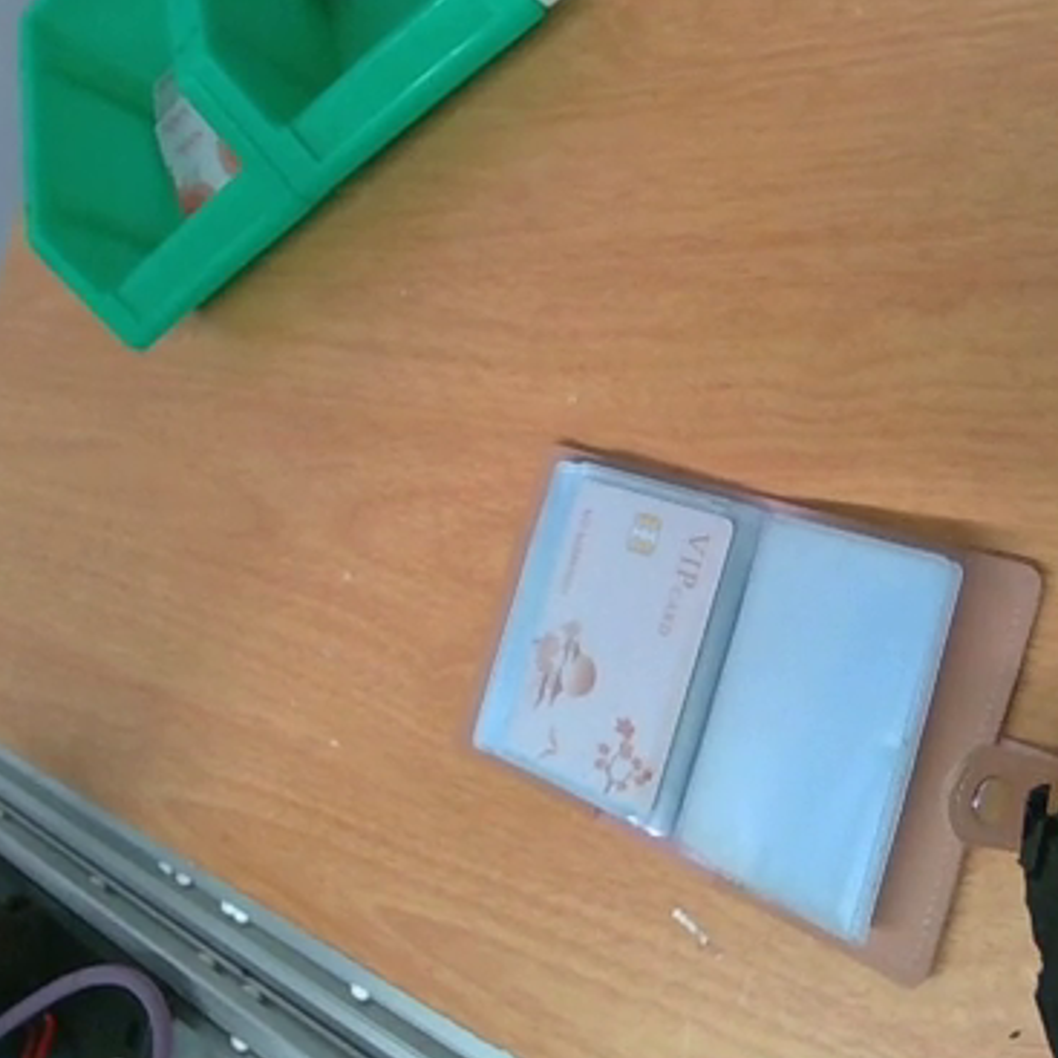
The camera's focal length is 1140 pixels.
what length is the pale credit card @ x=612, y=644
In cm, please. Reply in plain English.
The span of the pale credit card @ x=612, y=644 along its longest direction is 8.8 centimetres.

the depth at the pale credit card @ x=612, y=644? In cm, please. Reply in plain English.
The distance from the camera to the pale credit card @ x=612, y=644 is 33.1 centimetres.

